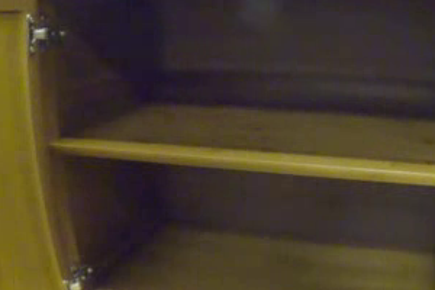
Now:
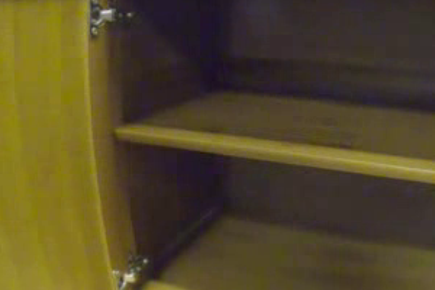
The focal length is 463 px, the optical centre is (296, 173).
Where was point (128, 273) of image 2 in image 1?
[74, 282]
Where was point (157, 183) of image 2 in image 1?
[97, 194]
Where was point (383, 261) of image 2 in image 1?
[320, 261]
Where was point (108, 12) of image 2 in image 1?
[41, 31]
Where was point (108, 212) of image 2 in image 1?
[50, 222]
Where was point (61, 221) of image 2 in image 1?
[6, 231]
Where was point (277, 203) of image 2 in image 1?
[215, 210]
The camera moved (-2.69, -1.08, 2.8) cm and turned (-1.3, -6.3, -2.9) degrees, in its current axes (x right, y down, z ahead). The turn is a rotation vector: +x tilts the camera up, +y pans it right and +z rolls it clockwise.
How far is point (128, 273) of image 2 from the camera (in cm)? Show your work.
In image 1: (74, 282)
Lens distortion: too large to triangulate
Depth ≈ 60.9 cm
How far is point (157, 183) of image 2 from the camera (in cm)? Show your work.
In image 1: (97, 194)
Lens distortion: too large to triangulate
Depth ≈ 66.4 cm
